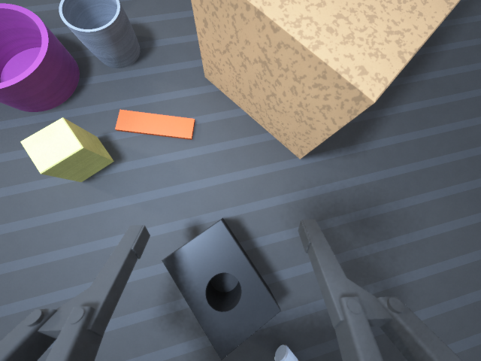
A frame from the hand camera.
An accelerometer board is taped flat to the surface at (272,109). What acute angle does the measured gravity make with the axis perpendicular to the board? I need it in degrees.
~90 deg
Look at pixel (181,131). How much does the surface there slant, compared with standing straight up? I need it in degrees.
~90 deg
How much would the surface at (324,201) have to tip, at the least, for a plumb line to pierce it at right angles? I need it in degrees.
~0 deg
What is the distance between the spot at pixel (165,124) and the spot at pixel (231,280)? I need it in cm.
~14.6cm
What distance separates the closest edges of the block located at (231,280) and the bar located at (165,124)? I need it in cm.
~7.7cm
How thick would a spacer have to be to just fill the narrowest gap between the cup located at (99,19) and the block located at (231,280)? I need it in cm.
~17.1cm
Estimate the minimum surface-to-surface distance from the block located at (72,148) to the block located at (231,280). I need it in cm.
~9.5cm
